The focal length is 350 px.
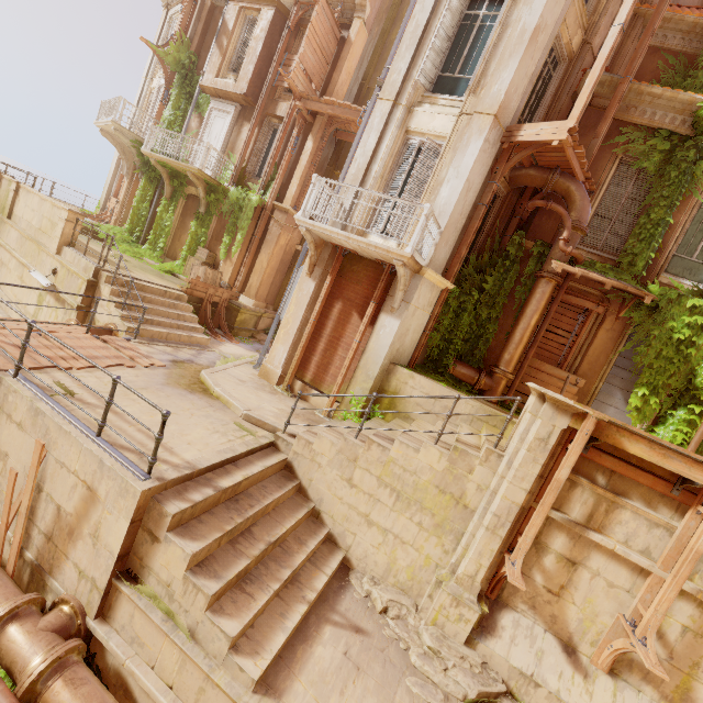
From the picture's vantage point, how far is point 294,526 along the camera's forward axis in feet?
20.8

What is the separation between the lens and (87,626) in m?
4.72

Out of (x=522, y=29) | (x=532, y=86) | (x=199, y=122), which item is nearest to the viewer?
(x=522, y=29)

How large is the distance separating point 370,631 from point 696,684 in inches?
184

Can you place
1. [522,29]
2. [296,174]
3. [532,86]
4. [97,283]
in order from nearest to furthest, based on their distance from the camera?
[522,29]
[532,86]
[97,283]
[296,174]

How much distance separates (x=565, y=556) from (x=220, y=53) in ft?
71.5

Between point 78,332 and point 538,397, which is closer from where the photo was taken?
point 538,397

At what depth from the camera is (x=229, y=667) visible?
4191 millimetres

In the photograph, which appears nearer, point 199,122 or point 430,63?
point 430,63

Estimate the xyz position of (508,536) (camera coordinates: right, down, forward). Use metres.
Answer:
(2.54, 3.01, 5.71)

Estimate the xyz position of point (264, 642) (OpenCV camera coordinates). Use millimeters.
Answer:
(-1121, 3729, 4512)

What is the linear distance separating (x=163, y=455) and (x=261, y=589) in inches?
95.5

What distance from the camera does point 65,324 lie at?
26.0 feet

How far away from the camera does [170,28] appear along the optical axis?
1900cm

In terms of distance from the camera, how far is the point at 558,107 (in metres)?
10.0

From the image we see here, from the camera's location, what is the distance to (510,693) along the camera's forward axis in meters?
5.46

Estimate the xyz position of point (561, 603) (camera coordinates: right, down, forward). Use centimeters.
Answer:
(336, 403, 561)

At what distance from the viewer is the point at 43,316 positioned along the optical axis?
11484 millimetres

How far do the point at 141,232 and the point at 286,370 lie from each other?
13.1 metres

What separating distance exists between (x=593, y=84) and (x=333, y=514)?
10835 mm

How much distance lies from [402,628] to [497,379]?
6.27 metres

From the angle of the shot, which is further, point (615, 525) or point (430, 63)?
point (430, 63)

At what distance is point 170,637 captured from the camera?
432 cm
